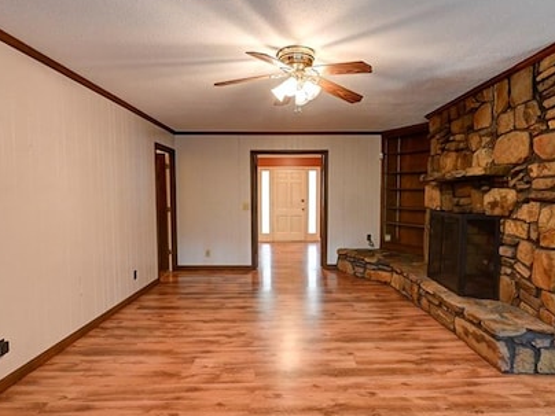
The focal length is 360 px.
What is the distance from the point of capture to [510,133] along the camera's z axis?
298cm

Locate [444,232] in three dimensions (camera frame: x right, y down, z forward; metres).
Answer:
(1.82, 0.27, 3.89)

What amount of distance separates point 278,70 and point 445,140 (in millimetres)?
2352

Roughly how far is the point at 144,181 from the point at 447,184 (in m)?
3.75

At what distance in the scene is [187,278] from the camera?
5576 millimetres

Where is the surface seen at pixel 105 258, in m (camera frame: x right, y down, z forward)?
(-1.73, 0.52, 3.74)

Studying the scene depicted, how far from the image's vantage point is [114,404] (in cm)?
225

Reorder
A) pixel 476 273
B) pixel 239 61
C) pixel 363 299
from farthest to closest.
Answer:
pixel 363 299 > pixel 476 273 > pixel 239 61

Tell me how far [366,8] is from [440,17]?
465mm

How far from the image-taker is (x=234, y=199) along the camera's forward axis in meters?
6.08

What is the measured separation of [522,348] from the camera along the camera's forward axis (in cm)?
250

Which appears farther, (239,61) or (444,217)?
(444,217)

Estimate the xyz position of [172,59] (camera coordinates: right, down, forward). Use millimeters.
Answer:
(-788, -1120, 2819)

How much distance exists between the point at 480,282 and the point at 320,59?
2484 millimetres

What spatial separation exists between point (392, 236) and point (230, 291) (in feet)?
9.36

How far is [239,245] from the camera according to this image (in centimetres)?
611

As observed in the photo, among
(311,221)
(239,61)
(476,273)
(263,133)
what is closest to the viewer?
(239,61)

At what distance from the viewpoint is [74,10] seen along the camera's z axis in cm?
210

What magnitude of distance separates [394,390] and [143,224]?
3.64m

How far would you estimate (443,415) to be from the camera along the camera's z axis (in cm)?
206

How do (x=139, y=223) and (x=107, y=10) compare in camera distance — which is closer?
(x=107, y=10)

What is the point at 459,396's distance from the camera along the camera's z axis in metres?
2.25
